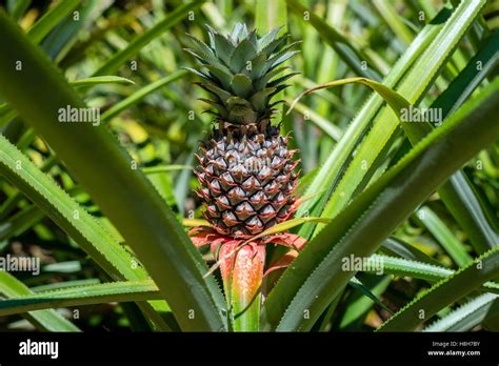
measured distance the pineapple crown at pixel 242,73 to the red-tinged leaf at pixel 247,286	24.4cm
measured distance the pineapple at pixel 244,131 to the spot at 242,70	7.0cm
measured distance the spot at 137,196 to the spot at 272,191	31.8cm
estimated depth of the pineapple	117.9cm
distance camera to the pineapple crown	116.5cm
the red-tinged leaf at pixel 247,286 z-depth	111.9cm
depth of the spot at 438,302	105.8cm
the spot at 272,191 distance from lens	117.2cm
